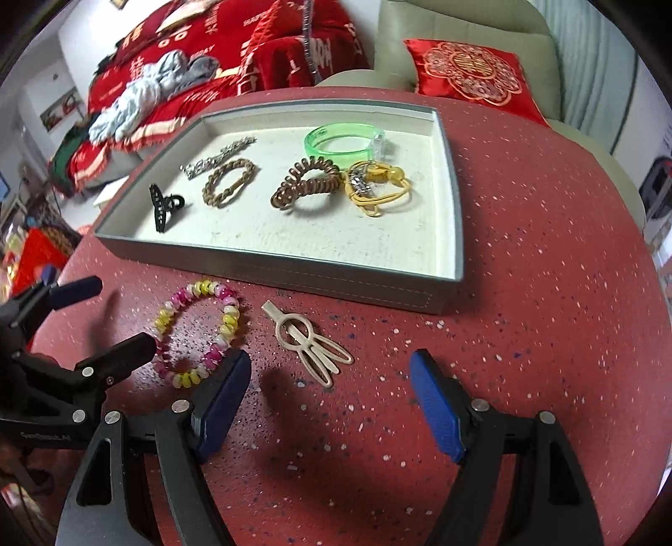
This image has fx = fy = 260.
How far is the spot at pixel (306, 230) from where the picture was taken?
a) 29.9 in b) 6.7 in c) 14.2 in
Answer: b
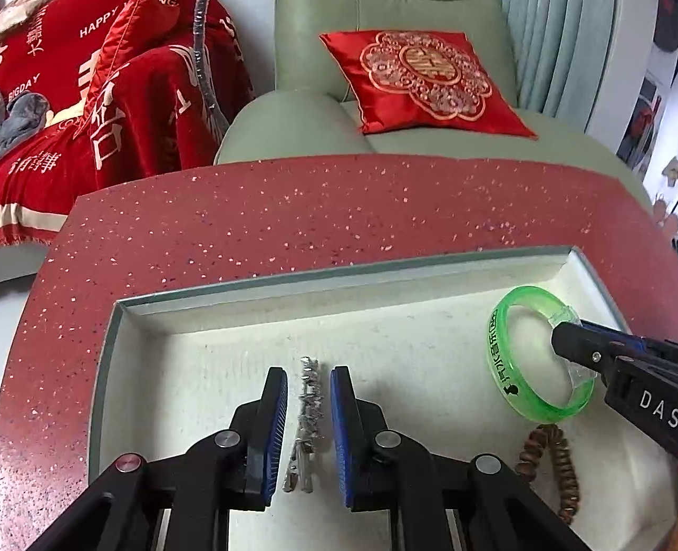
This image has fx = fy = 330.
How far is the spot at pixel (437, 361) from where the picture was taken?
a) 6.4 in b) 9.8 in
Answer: a
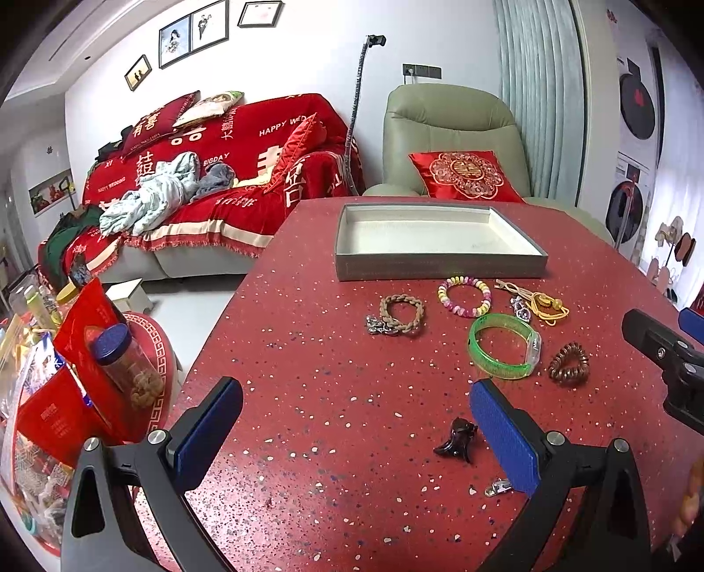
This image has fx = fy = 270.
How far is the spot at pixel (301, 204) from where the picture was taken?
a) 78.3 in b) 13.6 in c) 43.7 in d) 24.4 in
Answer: d
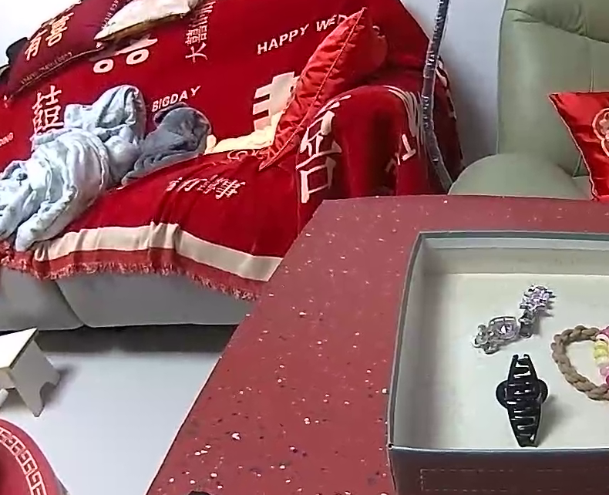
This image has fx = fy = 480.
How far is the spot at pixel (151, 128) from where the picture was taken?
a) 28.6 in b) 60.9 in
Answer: b
